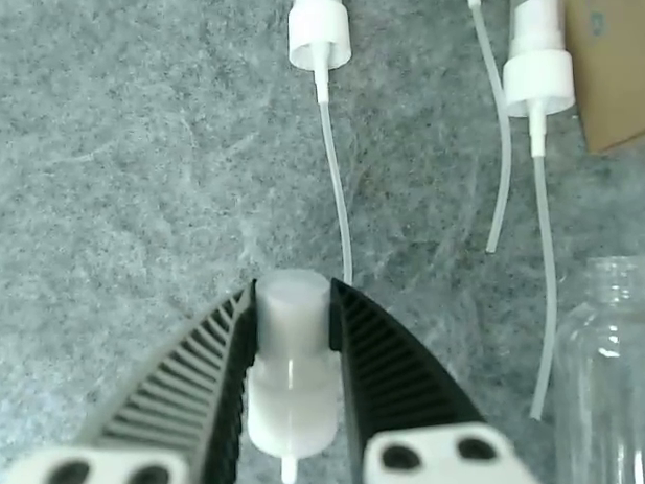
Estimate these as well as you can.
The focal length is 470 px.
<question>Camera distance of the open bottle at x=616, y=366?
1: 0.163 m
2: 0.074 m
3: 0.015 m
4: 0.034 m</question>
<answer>1</answer>
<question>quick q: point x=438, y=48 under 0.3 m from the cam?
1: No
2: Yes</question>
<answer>2</answer>
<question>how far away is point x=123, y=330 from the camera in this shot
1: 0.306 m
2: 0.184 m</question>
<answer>2</answer>
